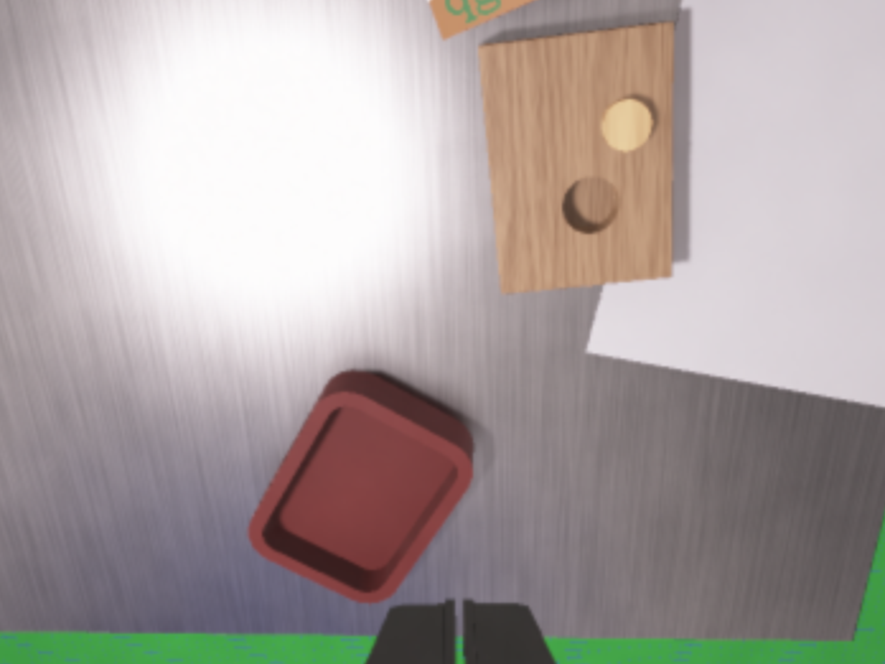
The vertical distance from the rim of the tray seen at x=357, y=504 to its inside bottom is 18 mm.
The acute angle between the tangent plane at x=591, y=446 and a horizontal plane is 0 deg.
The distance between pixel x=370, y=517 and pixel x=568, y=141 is 201 mm.
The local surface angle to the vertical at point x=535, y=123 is 90 deg.
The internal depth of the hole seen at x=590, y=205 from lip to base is 12 mm.
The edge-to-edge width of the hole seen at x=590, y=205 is 22 mm.
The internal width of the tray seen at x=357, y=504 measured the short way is 65 mm.
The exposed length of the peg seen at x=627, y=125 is 7 mm.
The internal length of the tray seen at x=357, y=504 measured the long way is 89 mm.
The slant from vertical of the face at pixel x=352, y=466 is 90 deg.
